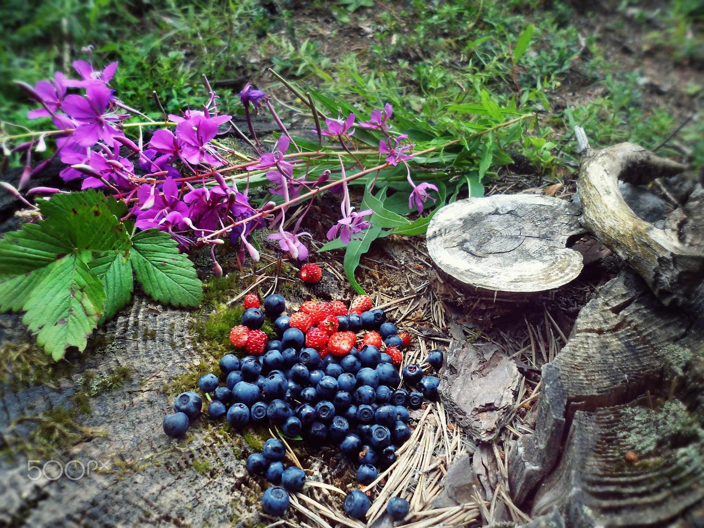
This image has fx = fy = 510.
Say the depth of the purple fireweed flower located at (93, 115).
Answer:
Approximately 19.6 cm
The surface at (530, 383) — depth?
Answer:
Approximately 22.6 cm
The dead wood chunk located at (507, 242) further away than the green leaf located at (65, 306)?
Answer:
Yes
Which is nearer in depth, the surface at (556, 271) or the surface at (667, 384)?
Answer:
The surface at (667, 384)
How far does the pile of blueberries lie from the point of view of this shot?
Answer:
Approximately 21.5 cm
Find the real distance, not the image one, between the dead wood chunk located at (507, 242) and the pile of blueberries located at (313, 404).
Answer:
Approximately 11.4 cm
